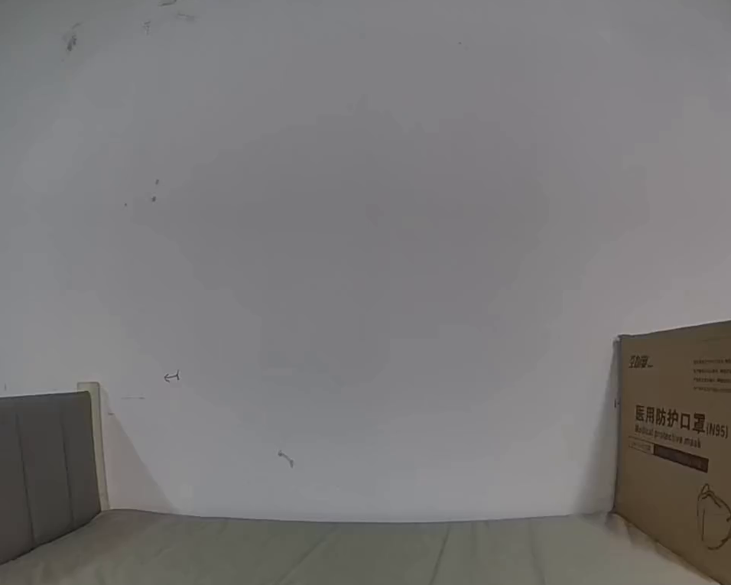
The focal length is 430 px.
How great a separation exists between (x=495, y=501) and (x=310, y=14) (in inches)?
64.87

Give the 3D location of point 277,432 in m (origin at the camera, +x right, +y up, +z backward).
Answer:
(-0.236, -0.365, -1.086)

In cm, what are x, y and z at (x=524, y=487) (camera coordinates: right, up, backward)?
(43.1, -50.6, -102.3)

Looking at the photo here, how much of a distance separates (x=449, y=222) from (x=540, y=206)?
10.61 inches

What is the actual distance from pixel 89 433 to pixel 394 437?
0.882 meters

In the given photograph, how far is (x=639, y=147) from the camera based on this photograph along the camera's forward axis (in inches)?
46.50

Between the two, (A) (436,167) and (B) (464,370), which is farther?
(A) (436,167)

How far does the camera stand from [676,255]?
3.659 ft

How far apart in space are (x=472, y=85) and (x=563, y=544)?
1285mm

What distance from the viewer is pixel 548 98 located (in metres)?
1.224

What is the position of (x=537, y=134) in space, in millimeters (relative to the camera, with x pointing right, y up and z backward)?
(504, 491, -1201)

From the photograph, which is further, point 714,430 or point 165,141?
point 165,141

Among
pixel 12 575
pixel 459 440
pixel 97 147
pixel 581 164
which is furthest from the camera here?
pixel 97 147

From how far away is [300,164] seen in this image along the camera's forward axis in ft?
4.011

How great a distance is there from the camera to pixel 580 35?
1.268 m

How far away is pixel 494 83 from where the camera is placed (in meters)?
1.241

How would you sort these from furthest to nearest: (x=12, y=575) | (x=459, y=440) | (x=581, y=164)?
(x=581, y=164)
(x=459, y=440)
(x=12, y=575)

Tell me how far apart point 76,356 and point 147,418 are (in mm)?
334

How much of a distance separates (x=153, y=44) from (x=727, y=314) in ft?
7.125

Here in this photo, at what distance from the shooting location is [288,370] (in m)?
1.116

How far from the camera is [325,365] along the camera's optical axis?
43.82 inches

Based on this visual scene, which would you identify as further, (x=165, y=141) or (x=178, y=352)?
(x=165, y=141)

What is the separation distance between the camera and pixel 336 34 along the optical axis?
51.59 inches
